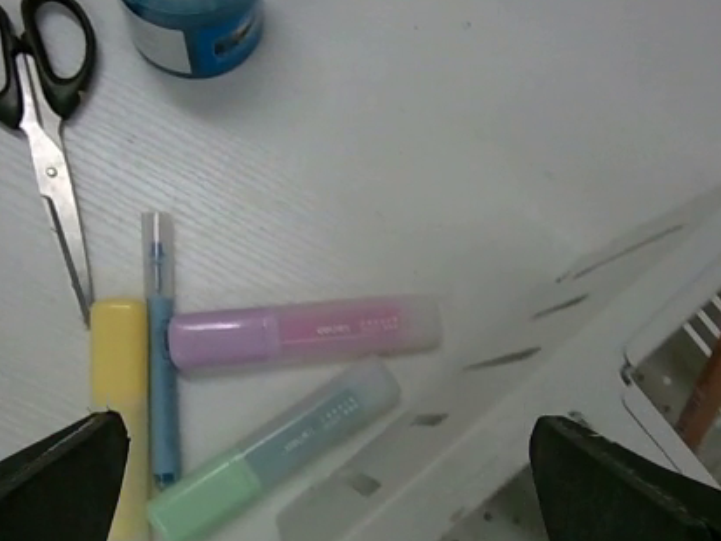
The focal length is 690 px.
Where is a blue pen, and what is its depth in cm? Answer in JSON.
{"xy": [161, 355], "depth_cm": 29.1}
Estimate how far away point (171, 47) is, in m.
0.296
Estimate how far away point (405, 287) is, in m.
0.316
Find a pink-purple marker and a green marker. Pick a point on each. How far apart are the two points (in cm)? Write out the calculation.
Pink-purple marker: at (302, 335), depth ≈ 29.3 cm
Green marker: at (269, 454), depth ≈ 28.4 cm
Gap across the image ≈ 5.1 cm
Depth gap = 29.3 - 28.4 = 0.9 cm
Distance = √(gap across the image² + depth gap²) = √(5.1² + 0.9²) = 5.2 cm
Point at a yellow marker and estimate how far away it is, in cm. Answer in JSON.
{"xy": [121, 358], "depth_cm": 28.3}
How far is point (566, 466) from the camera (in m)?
0.126
